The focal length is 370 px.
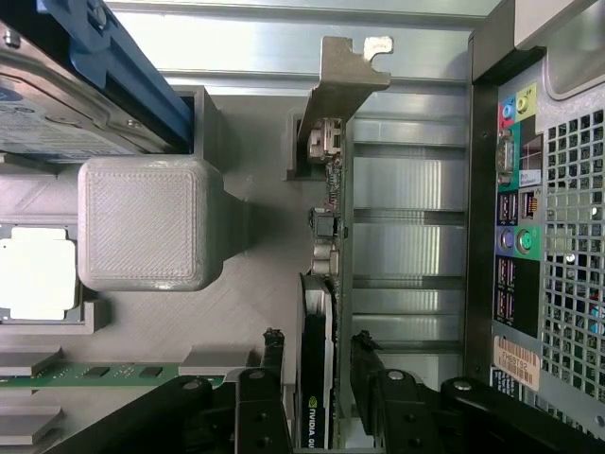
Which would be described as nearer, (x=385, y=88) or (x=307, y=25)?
(x=385, y=88)

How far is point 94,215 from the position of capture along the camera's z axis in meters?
0.076

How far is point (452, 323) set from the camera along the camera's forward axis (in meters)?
0.228

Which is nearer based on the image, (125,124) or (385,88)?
(385,88)

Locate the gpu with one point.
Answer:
(317, 388)

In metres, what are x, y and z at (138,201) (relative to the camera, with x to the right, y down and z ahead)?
(-0.034, -0.006, 0.076)

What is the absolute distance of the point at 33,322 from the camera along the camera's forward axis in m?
0.203

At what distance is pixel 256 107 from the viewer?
217 millimetres

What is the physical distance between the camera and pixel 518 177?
0.622ft

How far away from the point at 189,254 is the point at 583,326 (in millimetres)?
157

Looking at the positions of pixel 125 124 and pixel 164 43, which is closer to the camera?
pixel 125 124

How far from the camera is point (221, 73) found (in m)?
0.222

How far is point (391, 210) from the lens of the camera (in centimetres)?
22.6

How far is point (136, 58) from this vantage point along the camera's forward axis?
11.7cm

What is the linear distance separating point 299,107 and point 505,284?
0.498 feet

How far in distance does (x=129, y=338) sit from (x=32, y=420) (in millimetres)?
66

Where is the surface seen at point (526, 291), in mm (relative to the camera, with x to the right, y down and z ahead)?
(111, 30, 183)

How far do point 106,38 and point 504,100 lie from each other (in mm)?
195
